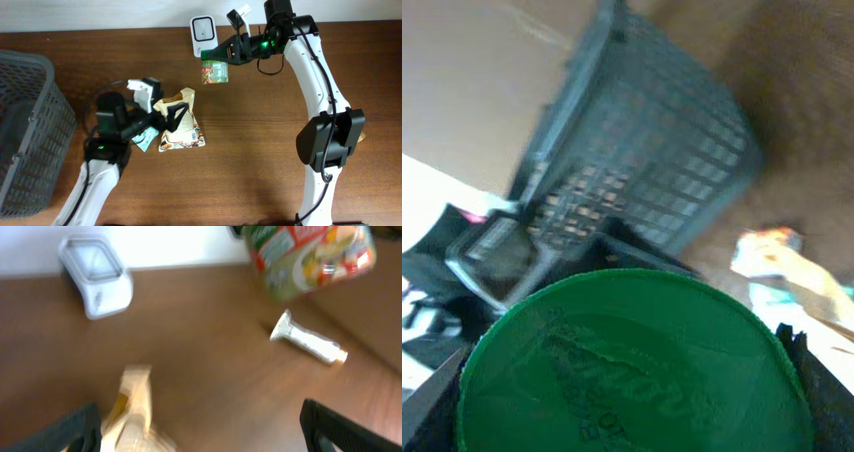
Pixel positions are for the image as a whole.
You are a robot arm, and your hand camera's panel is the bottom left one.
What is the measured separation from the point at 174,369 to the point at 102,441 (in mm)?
203

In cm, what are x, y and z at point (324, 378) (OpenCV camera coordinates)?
(31.2, 10.0, 51.5)

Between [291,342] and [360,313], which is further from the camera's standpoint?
[360,313]

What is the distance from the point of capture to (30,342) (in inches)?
11.92

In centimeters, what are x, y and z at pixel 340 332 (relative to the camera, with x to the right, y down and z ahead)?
(50.8, -2.6, 74.2)

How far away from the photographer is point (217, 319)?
1.678 ft

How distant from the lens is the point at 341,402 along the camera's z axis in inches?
18.85

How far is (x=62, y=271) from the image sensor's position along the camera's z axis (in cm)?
42.2

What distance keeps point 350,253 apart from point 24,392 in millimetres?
360

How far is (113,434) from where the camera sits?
0.590 ft

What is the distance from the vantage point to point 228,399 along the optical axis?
0.367m

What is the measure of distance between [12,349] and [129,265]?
31.6 cm

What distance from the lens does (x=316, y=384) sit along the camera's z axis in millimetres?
486

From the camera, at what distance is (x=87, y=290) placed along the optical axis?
1.104 ft

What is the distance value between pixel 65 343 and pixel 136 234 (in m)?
0.295

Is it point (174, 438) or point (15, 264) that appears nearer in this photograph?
point (174, 438)

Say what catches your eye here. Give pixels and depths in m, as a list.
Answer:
- jar (310, 257): 0.115 m
- scanner (95, 277): 0.349 m
- silver tube (307, 342): 0.539 m

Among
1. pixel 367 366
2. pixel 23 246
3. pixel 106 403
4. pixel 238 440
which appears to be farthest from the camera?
pixel 367 366
